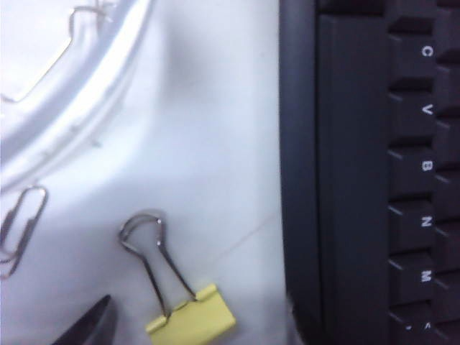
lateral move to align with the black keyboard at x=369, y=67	5.1 cm right
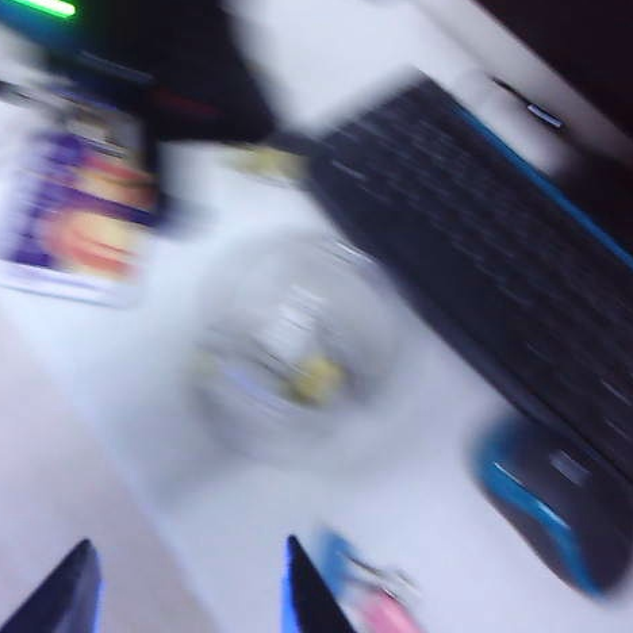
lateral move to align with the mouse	15.0 cm right
